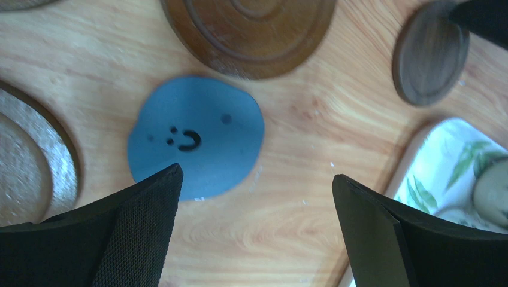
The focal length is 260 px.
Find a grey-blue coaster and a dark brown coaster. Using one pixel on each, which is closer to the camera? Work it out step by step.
Grey-blue coaster: at (198, 130), depth ≈ 16.4 cm
Dark brown coaster: at (39, 167), depth ≈ 12.9 cm
Compare the depths: 12.9 < 16.4
Closer: dark brown coaster
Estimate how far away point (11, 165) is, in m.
0.124
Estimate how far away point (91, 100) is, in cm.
13.8
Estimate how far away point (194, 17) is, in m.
0.138
